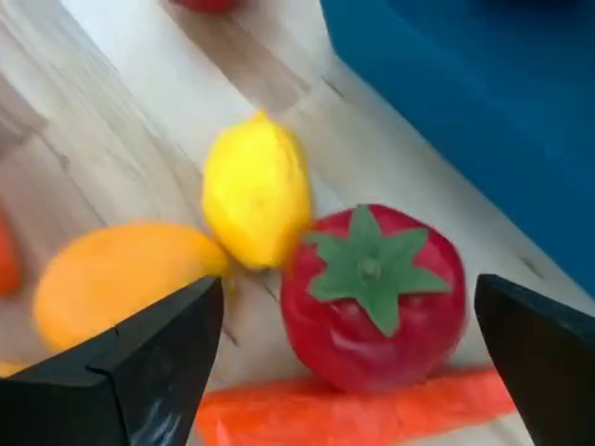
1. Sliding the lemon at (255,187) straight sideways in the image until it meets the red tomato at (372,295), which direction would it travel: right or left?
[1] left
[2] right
[2]
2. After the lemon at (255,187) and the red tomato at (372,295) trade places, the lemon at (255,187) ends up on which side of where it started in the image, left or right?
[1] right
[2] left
[1]
